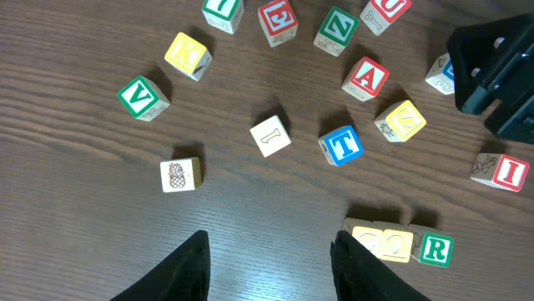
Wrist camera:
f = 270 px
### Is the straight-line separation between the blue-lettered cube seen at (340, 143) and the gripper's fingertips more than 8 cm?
Yes.

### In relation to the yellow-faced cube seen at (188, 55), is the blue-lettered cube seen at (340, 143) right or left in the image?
right

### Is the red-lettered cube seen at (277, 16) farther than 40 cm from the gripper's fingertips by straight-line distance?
No.

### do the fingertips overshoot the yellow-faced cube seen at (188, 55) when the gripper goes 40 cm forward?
Yes.

